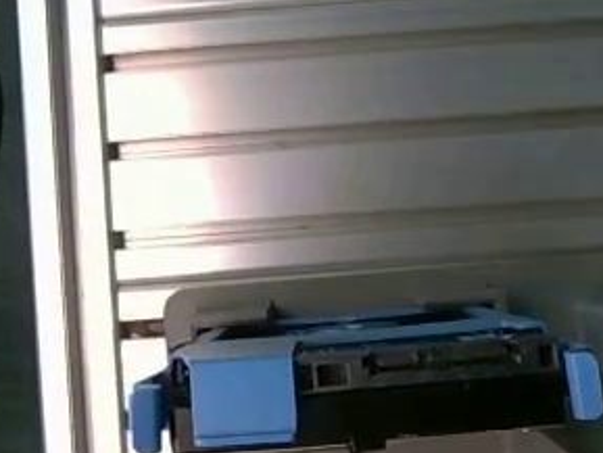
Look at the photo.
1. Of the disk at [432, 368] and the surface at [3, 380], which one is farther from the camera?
The surface at [3, 380] sits farther back.
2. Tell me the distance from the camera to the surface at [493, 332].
Somewhere near 22.3 centimetres.
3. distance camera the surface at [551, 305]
I'd say 35.9 centimetres.
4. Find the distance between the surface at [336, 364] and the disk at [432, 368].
Approximately 2.4 centimetres.
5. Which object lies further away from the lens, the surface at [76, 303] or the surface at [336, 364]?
The surface at [76, 303] is further away.
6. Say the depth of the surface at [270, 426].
That's 20.6 centimetres.
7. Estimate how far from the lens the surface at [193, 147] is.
37.1 centimetres from the camera.
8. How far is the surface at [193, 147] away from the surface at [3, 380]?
I get 93.7 centimetres.
